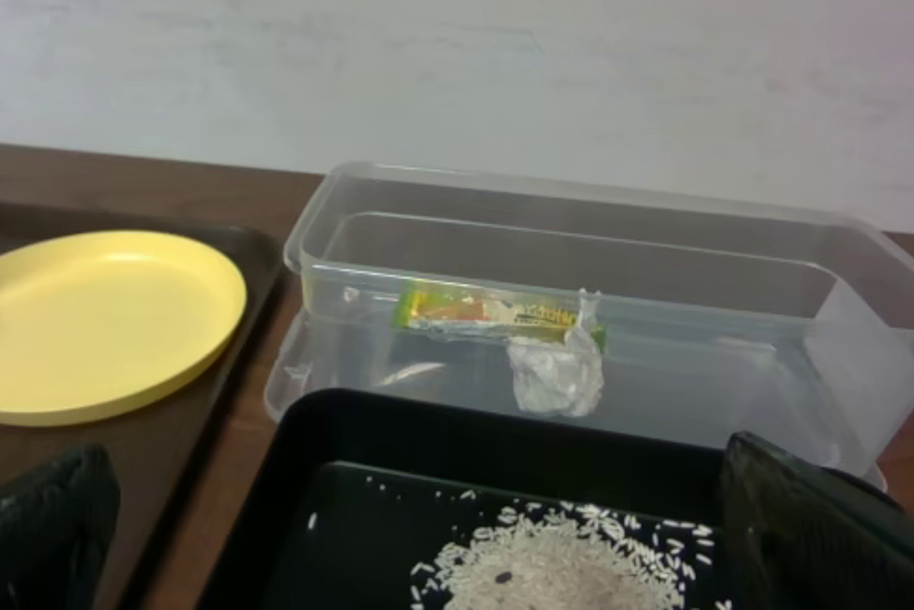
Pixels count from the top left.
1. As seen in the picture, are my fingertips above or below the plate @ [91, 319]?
Below
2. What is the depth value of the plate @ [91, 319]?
380 millimetres
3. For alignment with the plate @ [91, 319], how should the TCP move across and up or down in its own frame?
Left by 198 millimetres and down by 115 millimetres
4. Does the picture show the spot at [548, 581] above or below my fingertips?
Below
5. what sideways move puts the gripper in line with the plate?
Left by 198 millimetres
